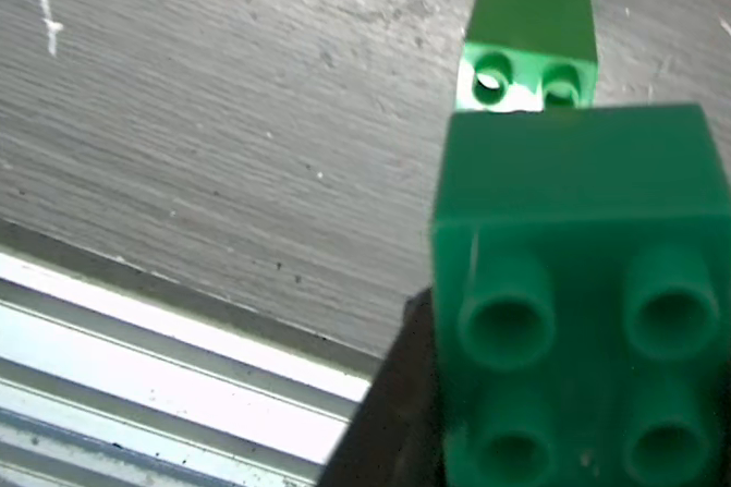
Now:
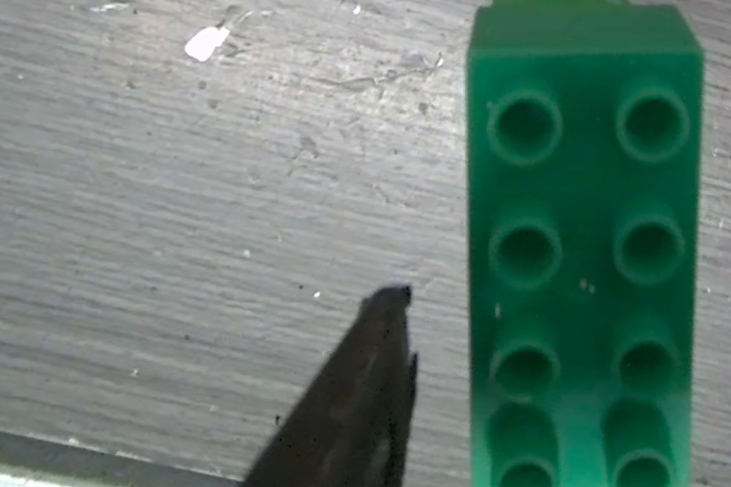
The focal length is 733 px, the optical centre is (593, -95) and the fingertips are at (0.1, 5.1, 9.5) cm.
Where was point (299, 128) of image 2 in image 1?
[319, 43]
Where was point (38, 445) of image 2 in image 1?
[93, 257]
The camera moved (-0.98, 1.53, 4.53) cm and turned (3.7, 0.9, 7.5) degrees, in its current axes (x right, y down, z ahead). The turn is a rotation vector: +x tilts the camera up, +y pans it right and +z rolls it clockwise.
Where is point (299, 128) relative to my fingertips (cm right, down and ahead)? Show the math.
Same point in image 1: (319, 43)
Lens distortion: small
With the camera's turn undone = (319, 43) rotated by (-3.7, -0.9, -7.5) degrees = (325, 130)
Shift in x = 325 - 299 = 26 px
Pixels from centre = 325 - 593 = -268 px
Depth = (focal length * move right - pixels from centre * move ahead) / shift = (733 * (-0.98) - (-268) * 4.53) / 26 = (-718.34 - (-1214.04)) / 26 = 495.7 / 26 = 19.1 cm
Right of the camera ~ -7.7 cm
Down from the camera ~ 5.5 cm
Offset = (right, down, depth) - fingertips = (-7.7, 5.5, 19.1) - (0.1, 5.1, 9.5) = (-7.8, 0.4, 9.6) cm
Would the fingertips close on that exact spot? no
